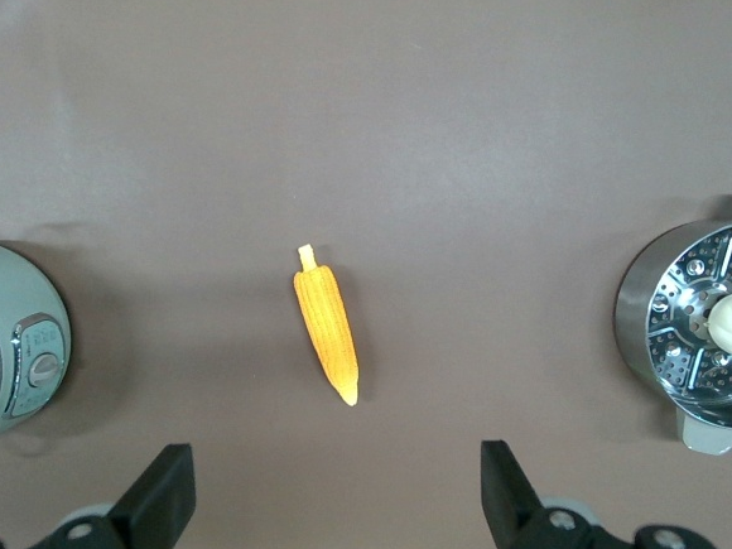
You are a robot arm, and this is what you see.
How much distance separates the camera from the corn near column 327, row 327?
around 592 mm
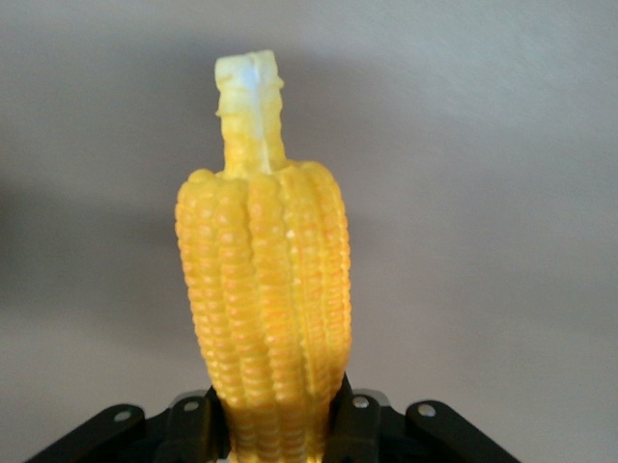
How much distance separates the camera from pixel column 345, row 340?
around 114 mm
